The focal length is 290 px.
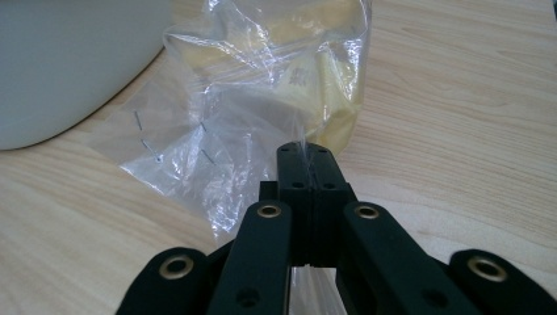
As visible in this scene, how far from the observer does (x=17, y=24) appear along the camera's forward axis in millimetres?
132

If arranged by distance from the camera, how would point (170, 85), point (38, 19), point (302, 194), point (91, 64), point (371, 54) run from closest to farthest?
1. point (302, 194)
2. point (38, 19)
3. point (91, 64)
4. point (170, 85)
5. point (371, 54)

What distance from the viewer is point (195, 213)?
0.146m

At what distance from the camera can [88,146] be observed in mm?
176

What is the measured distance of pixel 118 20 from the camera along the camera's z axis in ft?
0.577

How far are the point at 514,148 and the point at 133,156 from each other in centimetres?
23.2

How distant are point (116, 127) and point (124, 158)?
26 millimetres

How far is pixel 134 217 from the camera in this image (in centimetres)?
15.0

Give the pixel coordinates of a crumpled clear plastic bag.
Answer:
(263, 99)

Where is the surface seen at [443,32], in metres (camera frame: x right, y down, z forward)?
(0.142, -0.108, 0.242)

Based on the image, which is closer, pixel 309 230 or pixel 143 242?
pixel 309 230

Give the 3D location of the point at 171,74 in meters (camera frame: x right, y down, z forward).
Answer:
(-0.075, -0.060, 0.202)

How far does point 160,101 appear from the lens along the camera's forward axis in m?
0.192

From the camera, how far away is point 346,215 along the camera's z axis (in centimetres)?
7.3

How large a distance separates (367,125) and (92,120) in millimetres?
180

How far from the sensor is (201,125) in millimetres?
174

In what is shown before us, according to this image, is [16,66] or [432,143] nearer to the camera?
[16,66]

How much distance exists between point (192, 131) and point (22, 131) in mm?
95
